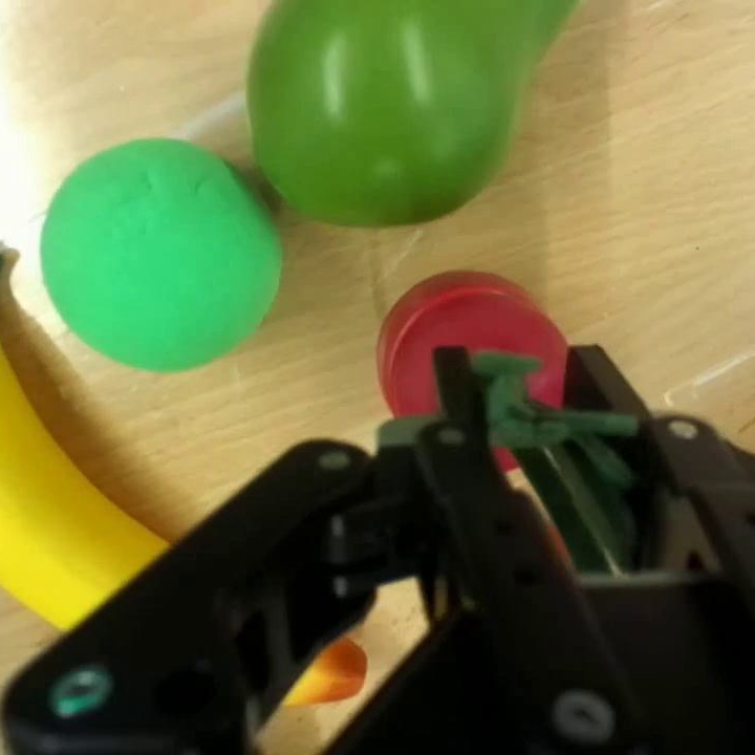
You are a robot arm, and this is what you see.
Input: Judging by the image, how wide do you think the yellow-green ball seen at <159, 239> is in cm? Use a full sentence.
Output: A grasp on the yellow-green ball seen at <159, 239> requires a jaw opening of about 5.7 centimetres.
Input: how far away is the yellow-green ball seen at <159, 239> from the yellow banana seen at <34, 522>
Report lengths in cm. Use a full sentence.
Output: In the real scene, the yellow banana seen at <34, 522> and the yellow-green ball seen at <159, 239> are separated by 10.5 centimetres, point to point.
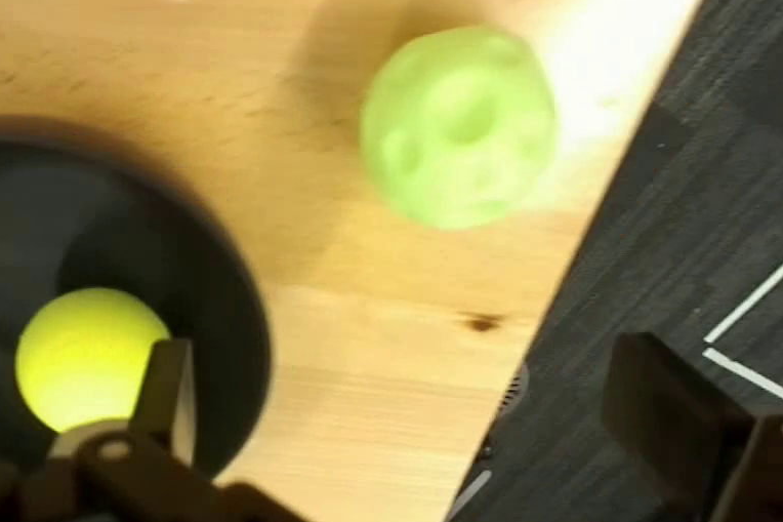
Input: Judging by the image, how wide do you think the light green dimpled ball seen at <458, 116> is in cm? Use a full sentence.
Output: A grasp on the light green dimpled ball seen at <458, 116> requires a jaw opening of about 6.4 centimetres.
